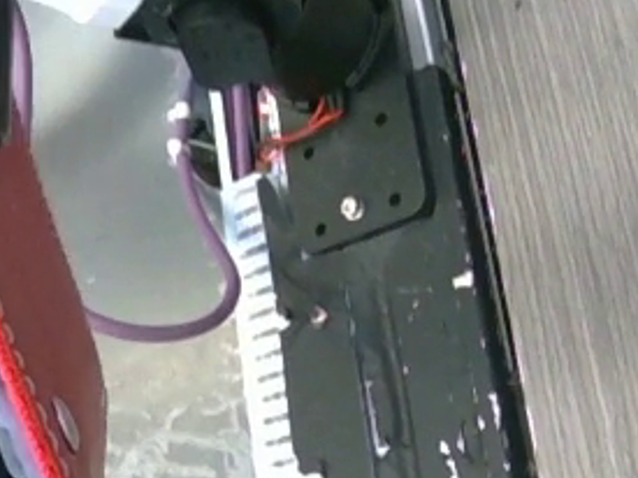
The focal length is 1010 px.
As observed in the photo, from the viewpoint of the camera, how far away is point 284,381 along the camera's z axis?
495mm

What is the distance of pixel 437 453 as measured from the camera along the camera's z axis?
44.5 centimetres

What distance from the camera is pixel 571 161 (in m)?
0.443

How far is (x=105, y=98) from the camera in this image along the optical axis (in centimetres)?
62.0

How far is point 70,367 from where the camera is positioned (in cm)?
12.9

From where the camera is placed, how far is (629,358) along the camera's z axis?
0.411 m

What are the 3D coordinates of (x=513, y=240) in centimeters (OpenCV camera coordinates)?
(7.8, 0.2, 44.9)

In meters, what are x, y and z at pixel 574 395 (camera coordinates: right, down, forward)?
(0.097, 0.063, 0.420)

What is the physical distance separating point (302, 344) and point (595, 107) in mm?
160

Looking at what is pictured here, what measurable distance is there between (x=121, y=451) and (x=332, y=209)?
0.597ft

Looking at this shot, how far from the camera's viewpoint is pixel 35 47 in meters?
0.675

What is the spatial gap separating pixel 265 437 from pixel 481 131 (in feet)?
0.563

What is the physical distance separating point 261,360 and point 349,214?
0.085m

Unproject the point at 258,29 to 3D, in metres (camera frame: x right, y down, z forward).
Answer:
(-0.026, -0.083, 0.419)

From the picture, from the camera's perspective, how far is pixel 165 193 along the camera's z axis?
0.572 m

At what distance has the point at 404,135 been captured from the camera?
480 mm

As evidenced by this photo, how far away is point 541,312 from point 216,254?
0.172 metres
